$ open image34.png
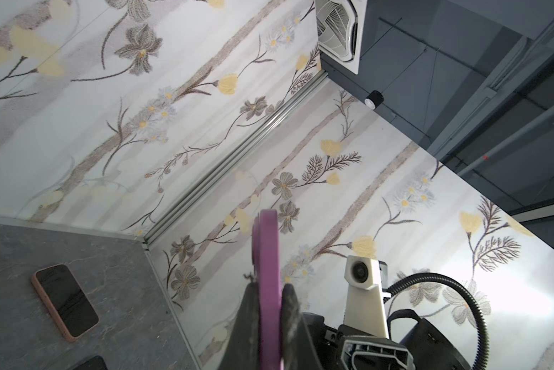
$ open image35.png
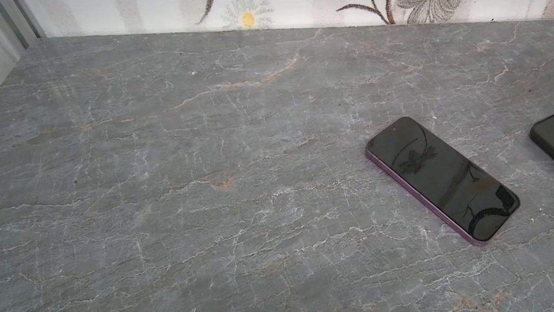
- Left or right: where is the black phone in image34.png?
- left
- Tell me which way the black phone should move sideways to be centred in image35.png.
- left
